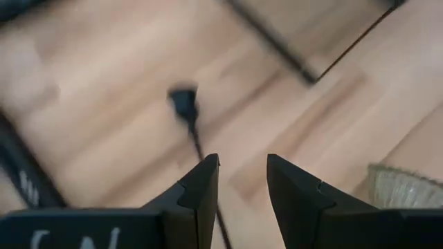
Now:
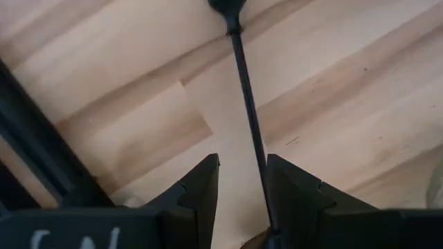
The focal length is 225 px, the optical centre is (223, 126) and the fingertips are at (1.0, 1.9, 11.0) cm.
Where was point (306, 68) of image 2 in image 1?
[254, 143]
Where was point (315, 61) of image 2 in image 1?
[261, 138]
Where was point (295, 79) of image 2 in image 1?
[250, 151]
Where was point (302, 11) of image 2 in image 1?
[241, 116]
